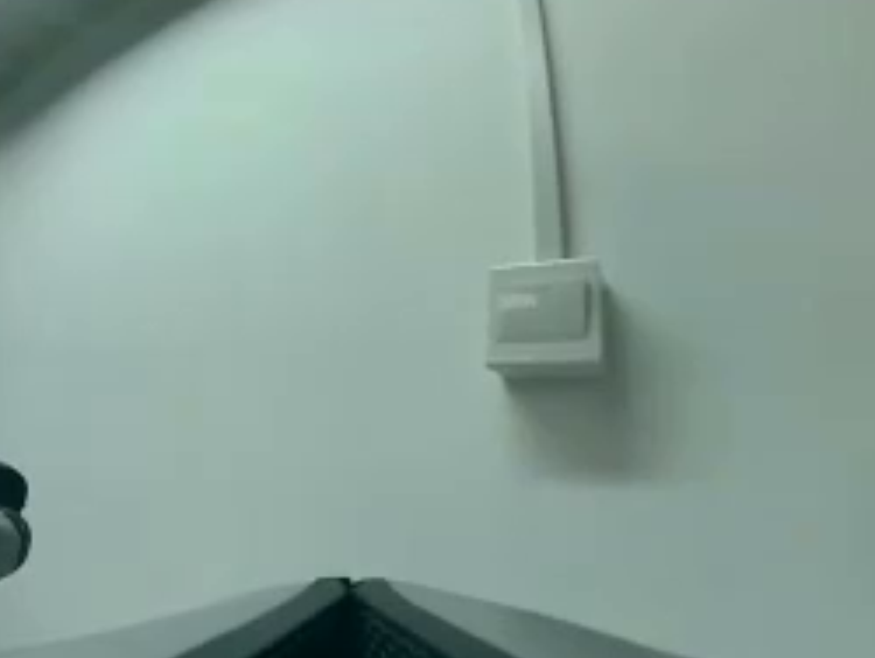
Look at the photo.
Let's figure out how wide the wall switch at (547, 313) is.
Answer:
Approx. 8.1 centimeters
